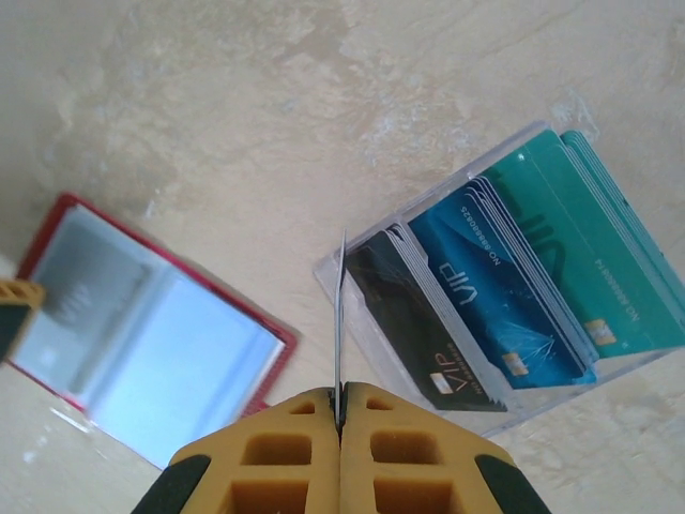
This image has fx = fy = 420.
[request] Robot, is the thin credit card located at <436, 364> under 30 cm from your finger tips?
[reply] yes
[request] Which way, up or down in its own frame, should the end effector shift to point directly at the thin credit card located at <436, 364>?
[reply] down
